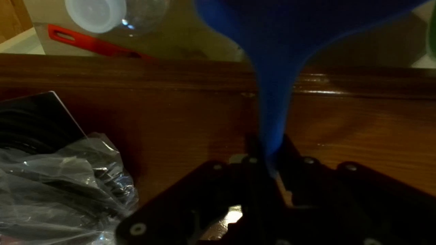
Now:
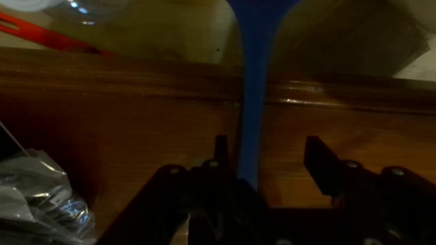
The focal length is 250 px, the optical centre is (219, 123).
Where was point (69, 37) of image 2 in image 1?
[112, 44]
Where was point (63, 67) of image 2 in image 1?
[115, 69]
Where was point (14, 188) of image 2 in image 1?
[86, 161]
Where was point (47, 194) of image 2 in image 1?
[106, 168]
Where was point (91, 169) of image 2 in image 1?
[135, 152]
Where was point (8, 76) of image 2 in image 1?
[76, 78]
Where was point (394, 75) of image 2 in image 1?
[412, 65]
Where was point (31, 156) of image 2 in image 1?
[94, 138]
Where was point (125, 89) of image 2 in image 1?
[162, 85]
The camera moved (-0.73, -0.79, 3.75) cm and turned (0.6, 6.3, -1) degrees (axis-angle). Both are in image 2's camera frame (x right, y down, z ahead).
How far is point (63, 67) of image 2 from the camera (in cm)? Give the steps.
Match in image 1: (115, 69)
Lens distortion: small
Without the rotation = (115, 69) rotated by (-0.6, -6.3, 1) degrees = (82, 67)
Parallax in x = 82 − 63 = 19 px
Pixels from centre = 82 − 219 = -137 px
Depth = (focal length × move right − pixels from centre × move ahead) / parallax = (250 × (-0.73) − (-137) × 3.75) / 19 = (-182.5 − (-513.75)) / 19 = 331.25 / 19 = 17.4 cm
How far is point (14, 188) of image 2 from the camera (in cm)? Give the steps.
Match in image 1: (86, 161)
Lens distortion: small
Without the rotation = (86, 161) rotated by (-0.6, -6.3, 1) degrees = (47, 164)
Parallax in x = 47 − 14 = 33 px
Pixels from centre = 47 − 219 = -172 px
Depth = (focal length × move right − pixels from centre × move ahead) / parallax = (250 × (-0.73) − (-172) × 3.75) / 33 = (-182.5 − (-645)) / 33 = 462.5 / 33 = 14.0 cm
